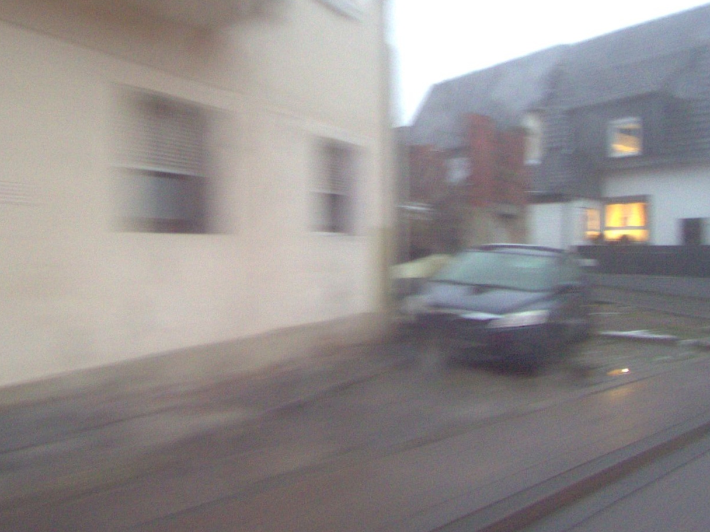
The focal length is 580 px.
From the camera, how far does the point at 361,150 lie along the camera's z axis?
8220 mm

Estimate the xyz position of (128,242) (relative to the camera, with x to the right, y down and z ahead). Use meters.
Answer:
(-1.89, -0.19, 4.60)

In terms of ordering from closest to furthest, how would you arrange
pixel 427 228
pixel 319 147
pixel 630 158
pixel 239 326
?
pixel 239 326, pixel 319 147, pixel 427 228, pixel 630 158

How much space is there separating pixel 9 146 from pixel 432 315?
5.19 metres

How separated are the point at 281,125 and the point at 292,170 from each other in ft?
1.68

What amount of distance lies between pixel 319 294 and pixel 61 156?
3752 millimetres

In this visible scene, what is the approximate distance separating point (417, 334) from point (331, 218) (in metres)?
1.86

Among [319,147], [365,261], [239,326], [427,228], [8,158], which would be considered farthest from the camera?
[427,228]

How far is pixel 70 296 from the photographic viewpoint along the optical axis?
4.15 metres

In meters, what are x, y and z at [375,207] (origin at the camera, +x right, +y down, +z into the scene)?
(0.26, -0.81, 8.51)

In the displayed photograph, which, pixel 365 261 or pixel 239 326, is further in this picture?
pixel 365 261

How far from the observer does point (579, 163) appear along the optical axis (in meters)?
20.4

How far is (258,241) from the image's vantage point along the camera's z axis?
20.3 feet

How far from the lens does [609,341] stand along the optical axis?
9.75 metres

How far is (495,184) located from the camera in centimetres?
1327

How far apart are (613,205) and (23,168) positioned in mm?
20619

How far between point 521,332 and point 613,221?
67.2 ft

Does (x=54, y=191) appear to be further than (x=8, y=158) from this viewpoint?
Yes

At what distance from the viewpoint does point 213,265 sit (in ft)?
18.3

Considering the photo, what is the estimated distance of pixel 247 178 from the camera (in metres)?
6.03

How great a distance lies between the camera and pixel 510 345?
694 centimetres

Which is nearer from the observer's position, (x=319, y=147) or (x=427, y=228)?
(x=319, y=147)

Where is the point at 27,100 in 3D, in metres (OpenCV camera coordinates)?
(-2.34, -1.14, 3.83)
